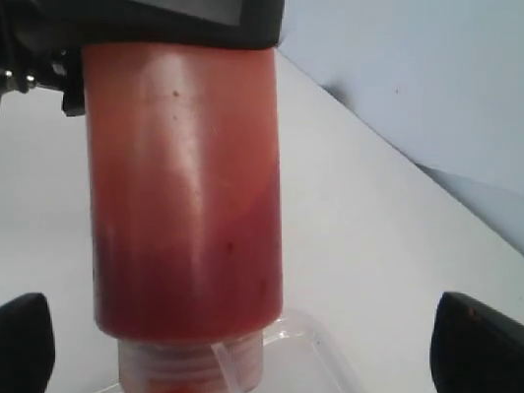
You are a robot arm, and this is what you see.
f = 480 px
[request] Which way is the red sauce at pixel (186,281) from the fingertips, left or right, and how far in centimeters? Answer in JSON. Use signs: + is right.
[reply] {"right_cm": -1.2}
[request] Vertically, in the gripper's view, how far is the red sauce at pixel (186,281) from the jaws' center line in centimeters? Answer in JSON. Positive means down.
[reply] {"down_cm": -2.2}
